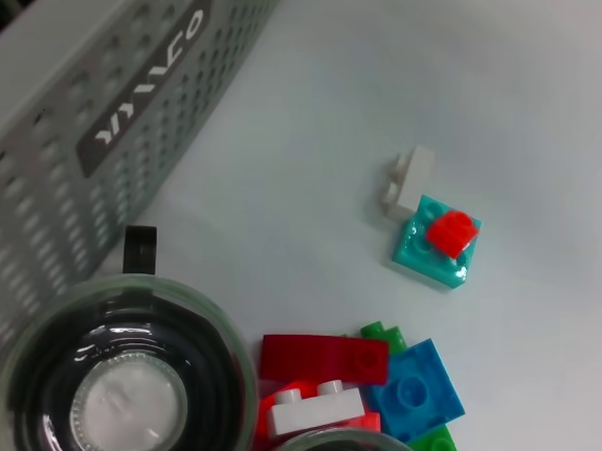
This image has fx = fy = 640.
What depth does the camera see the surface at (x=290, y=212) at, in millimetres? 271 mm
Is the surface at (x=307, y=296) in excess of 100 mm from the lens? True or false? true
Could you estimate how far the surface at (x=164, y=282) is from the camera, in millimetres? 199 mm
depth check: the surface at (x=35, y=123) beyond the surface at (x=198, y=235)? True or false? false
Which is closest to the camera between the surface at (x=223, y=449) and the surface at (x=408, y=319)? the surface at (x=223, y=449)
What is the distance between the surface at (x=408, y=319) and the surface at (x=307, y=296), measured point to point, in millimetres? 45 mm
